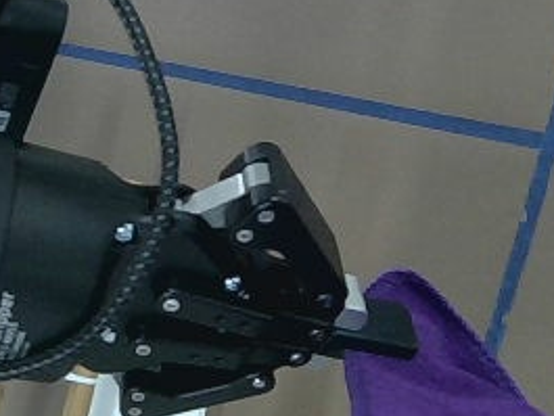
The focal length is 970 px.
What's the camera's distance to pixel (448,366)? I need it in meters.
0.355 m.
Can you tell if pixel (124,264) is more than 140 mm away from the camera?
Yes.
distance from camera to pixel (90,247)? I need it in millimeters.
298 mm.
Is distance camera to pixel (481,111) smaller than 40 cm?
No.
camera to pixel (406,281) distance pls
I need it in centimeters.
42.8 cm.
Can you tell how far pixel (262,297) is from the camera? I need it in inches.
12.6 in.
